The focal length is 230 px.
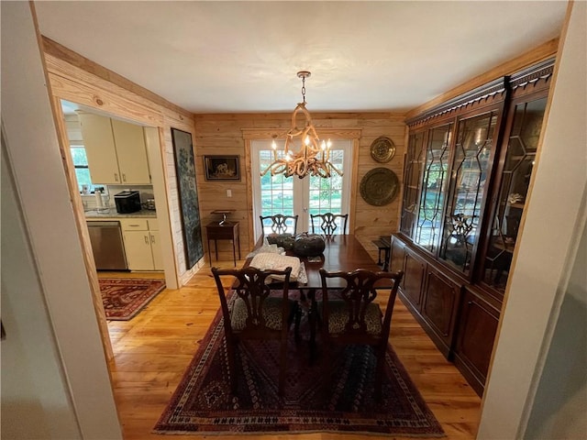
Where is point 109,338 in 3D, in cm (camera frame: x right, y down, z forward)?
(-163, 105, 203)

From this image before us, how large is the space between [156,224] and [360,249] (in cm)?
287

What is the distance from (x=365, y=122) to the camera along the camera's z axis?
3414 millimetres

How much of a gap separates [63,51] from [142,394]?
2407 mm

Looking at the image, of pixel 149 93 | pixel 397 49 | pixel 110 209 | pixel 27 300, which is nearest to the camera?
pixel 27 300

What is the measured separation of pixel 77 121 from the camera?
3721 millimetres

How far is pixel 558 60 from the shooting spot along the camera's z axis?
0.68m

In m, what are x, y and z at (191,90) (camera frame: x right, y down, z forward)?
(-1.04, -1.32, 2.34)

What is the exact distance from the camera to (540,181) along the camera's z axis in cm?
73

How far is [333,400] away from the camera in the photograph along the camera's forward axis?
1.60m

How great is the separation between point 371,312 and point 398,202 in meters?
2.48

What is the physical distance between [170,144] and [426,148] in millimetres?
3035

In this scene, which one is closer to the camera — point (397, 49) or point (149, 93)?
point (397, 49)

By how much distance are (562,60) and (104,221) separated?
441 centimetres

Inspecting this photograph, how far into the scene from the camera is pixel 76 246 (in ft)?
2.56

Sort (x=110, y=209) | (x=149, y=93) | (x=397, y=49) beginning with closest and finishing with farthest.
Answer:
(x=397, y=49)
(x=149, y=93)
(x=110, y=209)

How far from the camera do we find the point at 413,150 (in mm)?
2871

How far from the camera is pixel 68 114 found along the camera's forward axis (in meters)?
3.64

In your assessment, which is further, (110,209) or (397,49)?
(110,209)

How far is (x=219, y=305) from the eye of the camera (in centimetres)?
274

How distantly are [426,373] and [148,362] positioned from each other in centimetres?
230

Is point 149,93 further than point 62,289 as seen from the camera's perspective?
Yes

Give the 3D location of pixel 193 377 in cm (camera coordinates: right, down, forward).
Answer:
(-78, 123, 180)
